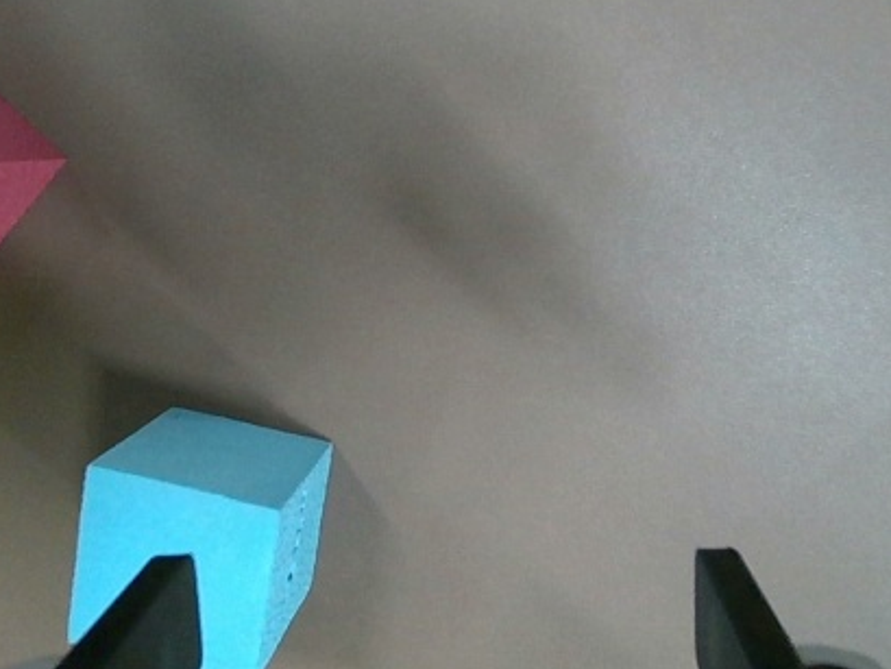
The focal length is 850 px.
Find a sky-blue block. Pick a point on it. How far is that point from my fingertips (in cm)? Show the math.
Where the fingertips would meet: pixel (448, 561), depth ~ 16.4 cm
Sky-blue block: pixel (225, 491), depth ~ 24.4 cm
Forward = object depth - fingertip depth = 24.4 - 16.4 = 8.0 cm
Right of the fingertips ~ -7.0 cm
Down from the fingertips ~ 0.9 cm
Straight-line distance = sqrt(forward**2 + right**2 + down**2) = sqrt(8.0**2 + (-7.0)**2 + 0.9**2) = 10.7 cm
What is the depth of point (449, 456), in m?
0.300
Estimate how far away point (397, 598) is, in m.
0.309
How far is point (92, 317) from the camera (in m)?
0.303
